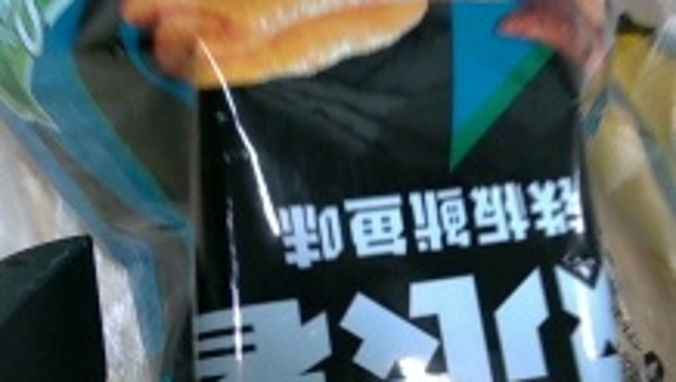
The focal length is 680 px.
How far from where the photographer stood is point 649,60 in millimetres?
174

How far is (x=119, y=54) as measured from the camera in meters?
0.086

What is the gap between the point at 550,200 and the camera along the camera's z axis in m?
0.076

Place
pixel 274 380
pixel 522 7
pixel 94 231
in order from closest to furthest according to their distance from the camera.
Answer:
pixel 274 380
pixel 522 7
pixel 94 231

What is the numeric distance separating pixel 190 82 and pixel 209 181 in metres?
0.013

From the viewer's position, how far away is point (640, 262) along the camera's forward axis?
0.561ft

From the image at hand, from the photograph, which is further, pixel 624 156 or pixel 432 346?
pixel 624 156

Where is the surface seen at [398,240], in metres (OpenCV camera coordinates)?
(0.006, 0.005, 0.071)

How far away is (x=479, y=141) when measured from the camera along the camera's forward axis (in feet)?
0.253

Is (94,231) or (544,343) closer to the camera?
(544,343)

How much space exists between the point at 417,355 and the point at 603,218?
0.120 metres

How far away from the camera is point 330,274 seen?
70 mm

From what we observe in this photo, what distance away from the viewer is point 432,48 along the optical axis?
0.082 meters

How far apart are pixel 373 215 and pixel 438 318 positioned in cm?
1.3

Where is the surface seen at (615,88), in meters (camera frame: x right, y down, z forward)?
(0.072, -0.026, 0.175)

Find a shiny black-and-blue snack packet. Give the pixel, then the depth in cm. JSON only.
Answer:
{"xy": [413, 315], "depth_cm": 7.0}

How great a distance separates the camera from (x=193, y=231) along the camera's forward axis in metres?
0.074

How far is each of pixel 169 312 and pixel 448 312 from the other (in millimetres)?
82
